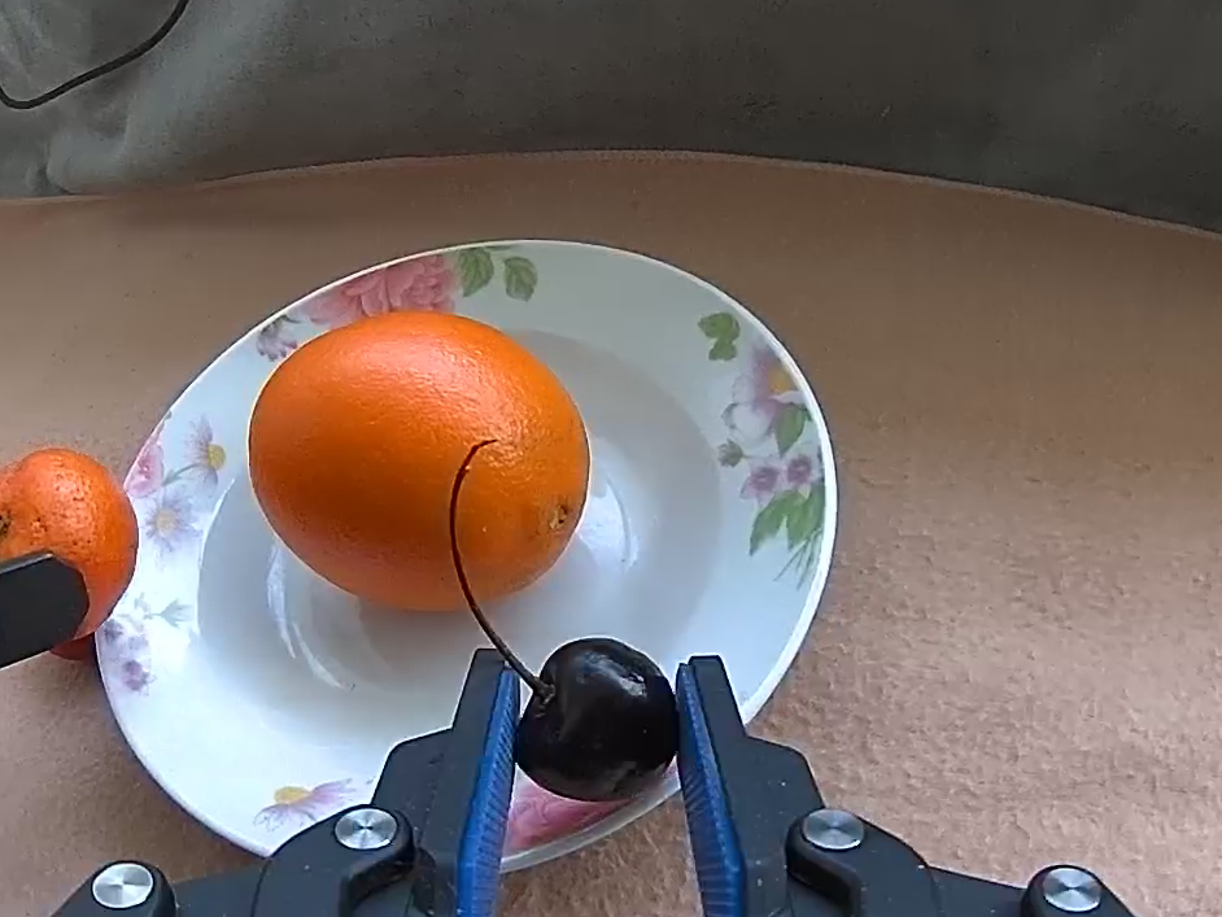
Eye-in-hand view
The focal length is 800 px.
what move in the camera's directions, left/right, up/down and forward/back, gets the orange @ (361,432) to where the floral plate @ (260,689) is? left 3.2 centimetres, down 5.8 centimetres, forward 2.1 centimetres
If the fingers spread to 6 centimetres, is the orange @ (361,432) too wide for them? yes
